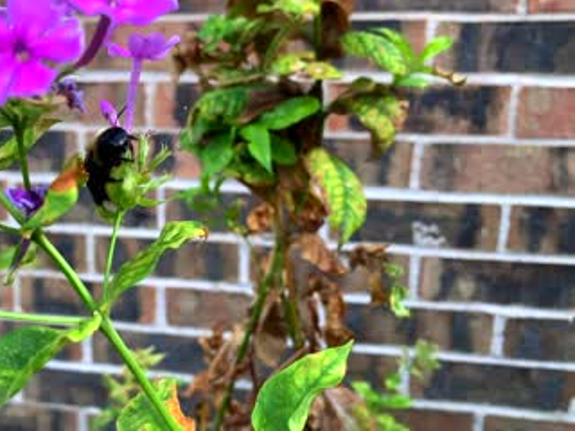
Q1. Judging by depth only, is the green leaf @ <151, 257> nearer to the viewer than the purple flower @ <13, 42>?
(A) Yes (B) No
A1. (B)

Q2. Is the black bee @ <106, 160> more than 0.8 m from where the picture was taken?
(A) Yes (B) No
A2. (B)

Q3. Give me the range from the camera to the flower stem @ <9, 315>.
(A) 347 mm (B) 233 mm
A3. (A)

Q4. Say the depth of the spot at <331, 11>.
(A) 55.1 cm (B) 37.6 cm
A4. (A)

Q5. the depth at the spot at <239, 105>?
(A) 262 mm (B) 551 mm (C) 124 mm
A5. (B)

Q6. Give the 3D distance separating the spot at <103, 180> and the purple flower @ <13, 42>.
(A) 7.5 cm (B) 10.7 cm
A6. (A)

